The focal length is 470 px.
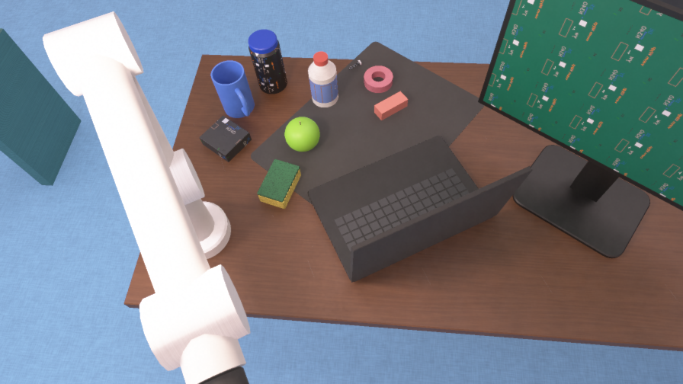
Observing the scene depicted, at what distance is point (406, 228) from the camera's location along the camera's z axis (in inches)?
27.69

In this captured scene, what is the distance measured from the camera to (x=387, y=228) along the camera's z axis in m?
0.90

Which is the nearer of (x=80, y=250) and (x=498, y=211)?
(x=498, y=211)

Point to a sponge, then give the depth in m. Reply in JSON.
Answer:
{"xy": [279, 184], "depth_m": 0.935}

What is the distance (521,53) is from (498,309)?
1.426 ft

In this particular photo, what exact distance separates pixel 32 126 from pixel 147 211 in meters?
1.68

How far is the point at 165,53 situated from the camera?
235.9cm

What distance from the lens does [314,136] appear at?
0.97 metres

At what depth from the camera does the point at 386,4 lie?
2.46 meters

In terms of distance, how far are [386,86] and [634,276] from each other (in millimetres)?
615

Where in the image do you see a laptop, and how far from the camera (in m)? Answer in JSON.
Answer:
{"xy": [402, 200], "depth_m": 0.929}

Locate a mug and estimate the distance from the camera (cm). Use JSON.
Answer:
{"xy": [234, 91], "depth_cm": 99.1}

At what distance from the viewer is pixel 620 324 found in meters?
0.81

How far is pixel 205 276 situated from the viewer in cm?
52.8

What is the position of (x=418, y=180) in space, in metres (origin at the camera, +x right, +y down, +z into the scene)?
(0.153, -0.022, 0.950)

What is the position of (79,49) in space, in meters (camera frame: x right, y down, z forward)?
(-0.335, -0.182, 0.607)

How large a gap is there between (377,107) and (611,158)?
0.46 m

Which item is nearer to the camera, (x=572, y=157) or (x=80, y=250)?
(x=572, y=157)

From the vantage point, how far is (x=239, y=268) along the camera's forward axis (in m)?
0.89

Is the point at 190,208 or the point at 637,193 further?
the point at 637,193
